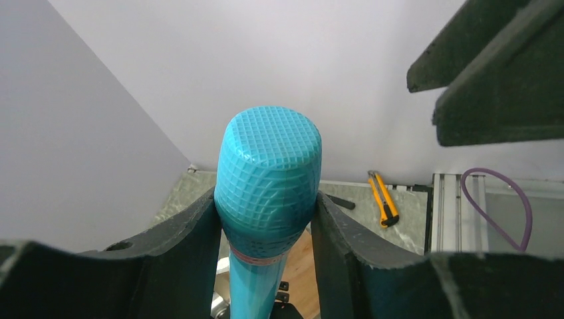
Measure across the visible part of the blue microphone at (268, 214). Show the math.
True size ~ 3.8 cm
Opposite edges: (216, 207), (310, 220)
Size in the image = sqrt((310 - 216)**2 + (220 - 207)**2) = 95 px
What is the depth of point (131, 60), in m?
0.636
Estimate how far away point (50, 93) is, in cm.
59.3
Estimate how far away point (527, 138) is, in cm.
6.3
